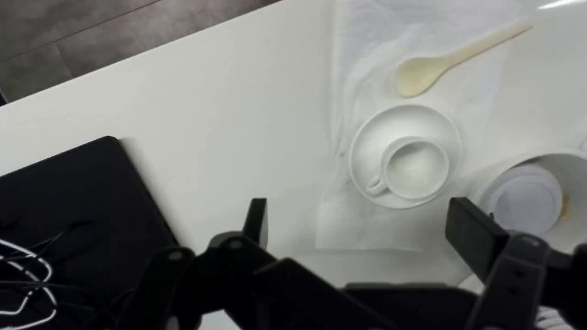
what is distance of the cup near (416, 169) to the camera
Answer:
The depth is 14.5 inches.
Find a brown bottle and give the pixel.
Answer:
I can't find the brown bottle in this picture.
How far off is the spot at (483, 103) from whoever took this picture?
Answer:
The spot at (483, 103) sits about 13.8 inches away.
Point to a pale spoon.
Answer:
(421, 76)
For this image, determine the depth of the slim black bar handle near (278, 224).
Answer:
No slim black bar handle in view, so I can't say.
